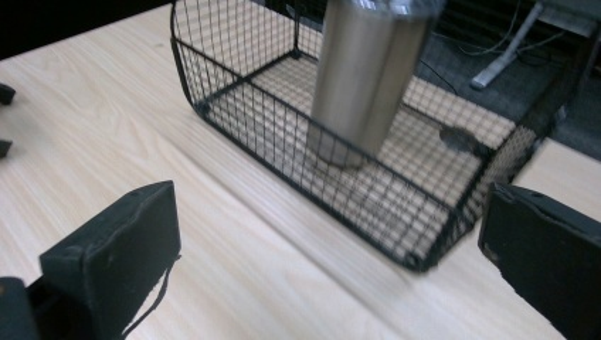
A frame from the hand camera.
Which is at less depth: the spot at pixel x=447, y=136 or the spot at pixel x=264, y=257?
spot at pixel x=264, y=257
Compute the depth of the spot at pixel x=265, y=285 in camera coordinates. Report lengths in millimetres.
261
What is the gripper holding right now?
Nothing
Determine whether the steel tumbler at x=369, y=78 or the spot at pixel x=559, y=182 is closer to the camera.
steel tumbler at x=369, y=78
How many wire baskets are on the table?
One
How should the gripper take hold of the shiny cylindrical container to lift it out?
Around its sides, then straight up
